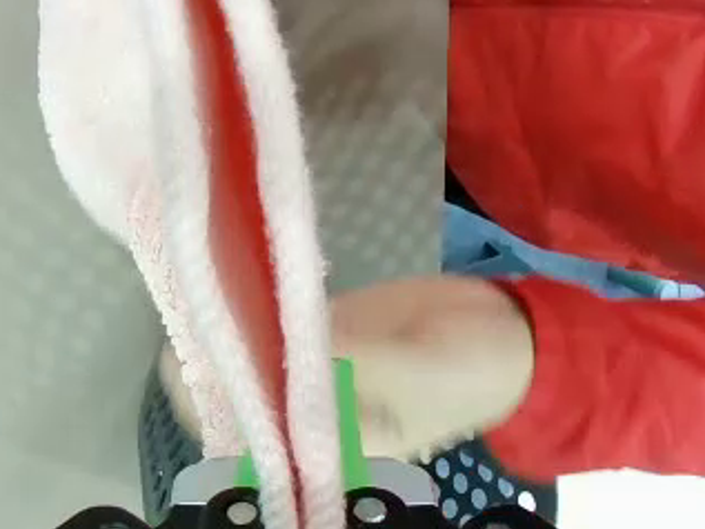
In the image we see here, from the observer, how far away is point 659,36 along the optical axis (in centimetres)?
40.6

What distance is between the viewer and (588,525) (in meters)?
0.81

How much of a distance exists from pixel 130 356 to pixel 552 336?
304 millimetres

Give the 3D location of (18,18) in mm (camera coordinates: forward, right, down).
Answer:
(442, -201, -148)

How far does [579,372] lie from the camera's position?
36.7 centimetres

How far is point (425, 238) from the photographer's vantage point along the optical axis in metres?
0.61

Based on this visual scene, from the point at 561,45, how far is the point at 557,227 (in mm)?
165

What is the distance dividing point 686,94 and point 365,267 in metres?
0.27

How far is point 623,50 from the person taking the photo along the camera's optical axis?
42.8 cm

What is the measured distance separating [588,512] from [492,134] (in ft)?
1.45

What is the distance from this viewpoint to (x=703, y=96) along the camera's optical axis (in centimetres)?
39.4

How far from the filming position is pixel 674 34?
1.304 feet

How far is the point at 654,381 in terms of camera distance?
377 millimetres

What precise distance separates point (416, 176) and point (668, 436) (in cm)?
28.0

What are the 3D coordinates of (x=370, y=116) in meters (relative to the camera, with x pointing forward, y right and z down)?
(0.560, 0.013, -0.103)

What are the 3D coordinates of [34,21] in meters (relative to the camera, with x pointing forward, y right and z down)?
(0.447, -0.192, -0.147)

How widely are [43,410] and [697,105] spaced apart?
45.9 cm

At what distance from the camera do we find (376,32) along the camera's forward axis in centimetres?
54.1
